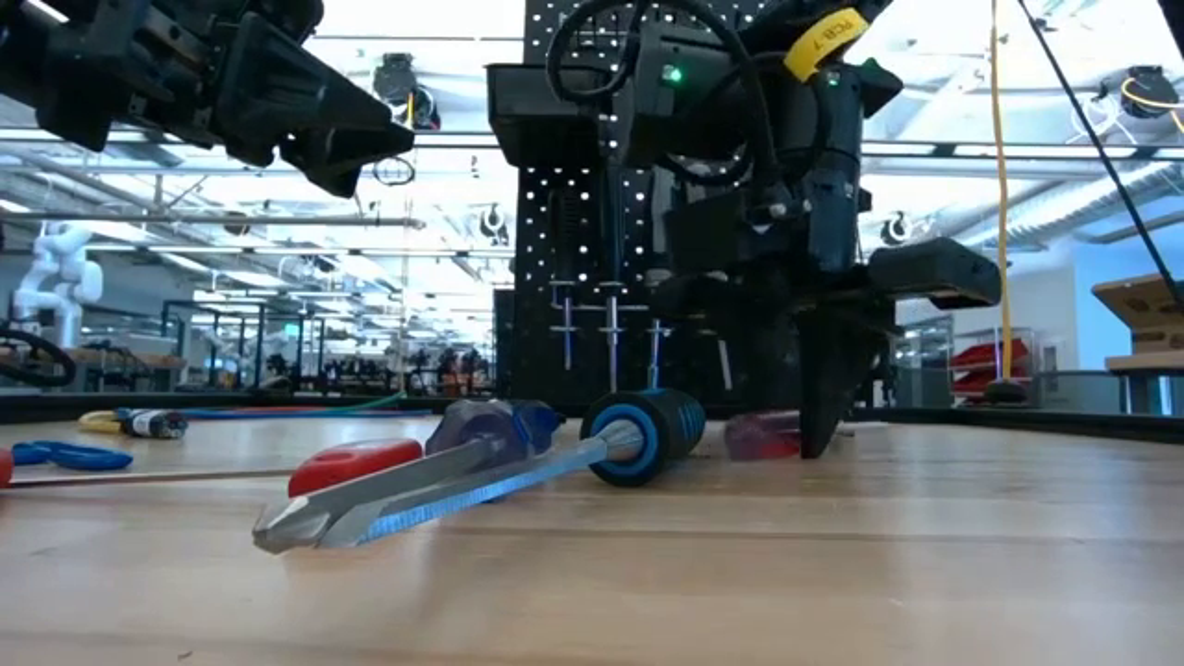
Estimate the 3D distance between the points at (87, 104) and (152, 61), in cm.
11.0
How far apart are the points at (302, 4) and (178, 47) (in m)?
0.104
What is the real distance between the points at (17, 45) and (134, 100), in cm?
8.6
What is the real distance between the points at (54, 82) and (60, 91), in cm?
0.5
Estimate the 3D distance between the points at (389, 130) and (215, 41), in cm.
8.9
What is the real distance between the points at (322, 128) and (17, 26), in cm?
20.2
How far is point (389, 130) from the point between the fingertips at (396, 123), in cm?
1.8
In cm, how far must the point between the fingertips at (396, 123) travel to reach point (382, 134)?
2.1
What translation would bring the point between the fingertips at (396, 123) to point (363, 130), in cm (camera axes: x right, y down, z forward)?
-2.6, -0.3, 2.1
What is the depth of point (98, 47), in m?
0.251
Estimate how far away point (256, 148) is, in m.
0.359
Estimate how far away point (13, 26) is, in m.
0.344
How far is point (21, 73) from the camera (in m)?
0.352
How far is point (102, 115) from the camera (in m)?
0.357
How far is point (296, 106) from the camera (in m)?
0.309
